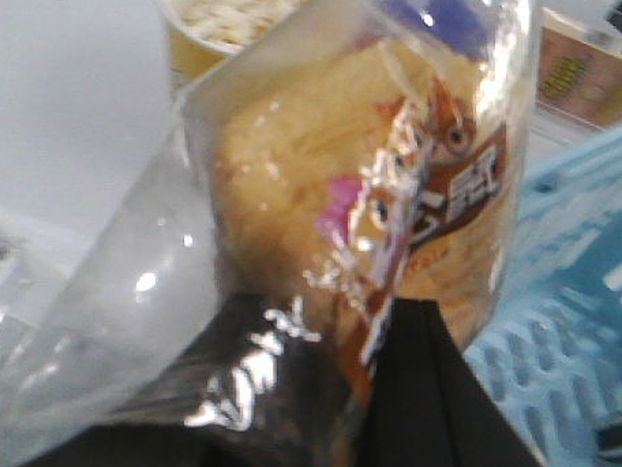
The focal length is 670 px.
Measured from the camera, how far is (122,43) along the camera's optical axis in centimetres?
57.0

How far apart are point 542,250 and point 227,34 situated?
0.779 ft

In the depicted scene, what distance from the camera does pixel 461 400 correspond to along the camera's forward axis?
0.089 m

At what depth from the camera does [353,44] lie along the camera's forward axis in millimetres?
125

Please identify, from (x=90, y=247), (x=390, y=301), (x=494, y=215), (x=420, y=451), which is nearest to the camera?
(x=420, y=451)

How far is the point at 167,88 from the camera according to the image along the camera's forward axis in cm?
55.4

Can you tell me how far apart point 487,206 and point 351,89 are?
0.122 feet

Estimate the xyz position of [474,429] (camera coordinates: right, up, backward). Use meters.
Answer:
(0.020, -0.024, -0.083)

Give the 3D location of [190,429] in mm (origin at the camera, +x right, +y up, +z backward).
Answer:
(-14, -22, -79)

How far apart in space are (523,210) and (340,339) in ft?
0.875

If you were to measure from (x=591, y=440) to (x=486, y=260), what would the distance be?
0.369 metres

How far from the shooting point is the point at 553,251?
1.445ft

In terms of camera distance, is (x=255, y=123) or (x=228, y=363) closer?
(x=228, y=363)

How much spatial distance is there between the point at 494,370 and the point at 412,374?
1.299 ft

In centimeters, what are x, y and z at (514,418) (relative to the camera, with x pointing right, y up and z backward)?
(13.5, -12.2, -45.0)

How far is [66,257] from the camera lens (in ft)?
1.541

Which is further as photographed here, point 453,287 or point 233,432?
point 453,287

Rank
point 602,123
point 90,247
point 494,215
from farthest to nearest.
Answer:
point 602,123 → point 90,247 → point 494,215

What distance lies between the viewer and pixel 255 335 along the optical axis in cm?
8.9

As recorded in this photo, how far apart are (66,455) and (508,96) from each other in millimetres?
94

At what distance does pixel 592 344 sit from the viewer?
19.10 inches

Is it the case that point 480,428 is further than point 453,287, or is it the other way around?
point 453,287

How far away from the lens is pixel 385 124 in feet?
0.353
